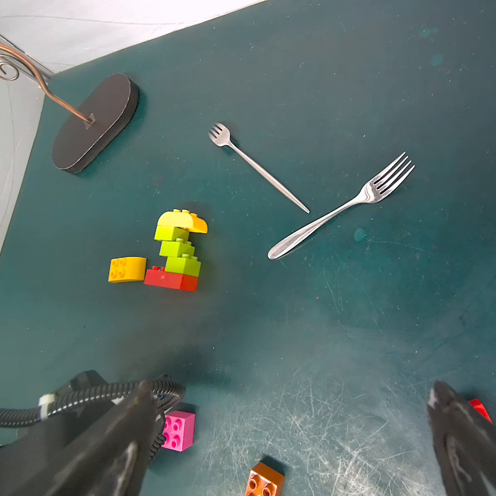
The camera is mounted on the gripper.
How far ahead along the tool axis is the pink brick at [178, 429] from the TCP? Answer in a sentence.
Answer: The gripper's remaining advance to be level with the pink brick at [178, 429] is 13.5 cm.
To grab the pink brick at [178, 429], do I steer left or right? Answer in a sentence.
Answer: Measured against the claw, the pink brick at [178, 429] lies left.
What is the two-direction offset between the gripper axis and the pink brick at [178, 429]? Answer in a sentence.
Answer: In gripper coordinates, pointing the fingers straight at the pink brick at [178, 429] calls for a shift of 12.5 cm to the left and 23.6 cm down.
